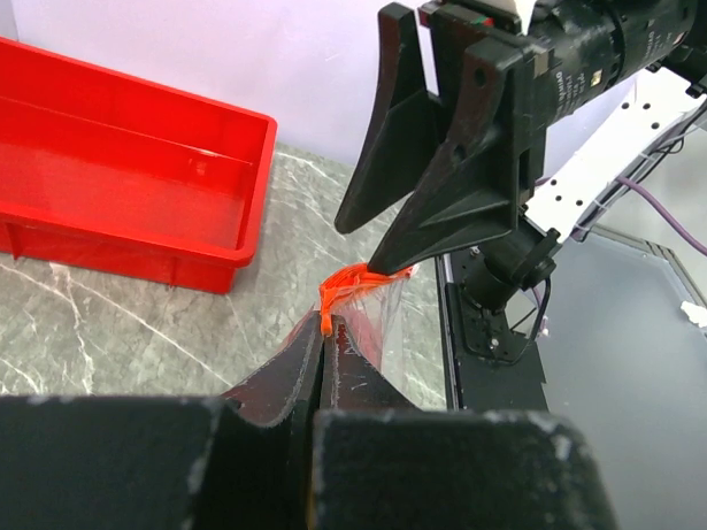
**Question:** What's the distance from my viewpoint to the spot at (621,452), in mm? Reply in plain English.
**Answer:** In camera coordinates, the spot at (621,452) has a depth of 528 millimetres.

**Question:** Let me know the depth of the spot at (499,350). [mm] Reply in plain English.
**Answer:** The estimated depth of the spot at (499,350) from the camera is 561 millimetres.

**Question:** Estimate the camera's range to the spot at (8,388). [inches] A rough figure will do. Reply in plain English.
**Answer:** The z-distance from the camera to the spot at (8,388) is 14 inches.

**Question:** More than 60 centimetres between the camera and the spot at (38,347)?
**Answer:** No

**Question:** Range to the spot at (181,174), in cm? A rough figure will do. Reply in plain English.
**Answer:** The spot at (181,174) sits 60 centimetres from the camera.

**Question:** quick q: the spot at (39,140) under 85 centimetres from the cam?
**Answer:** Yes

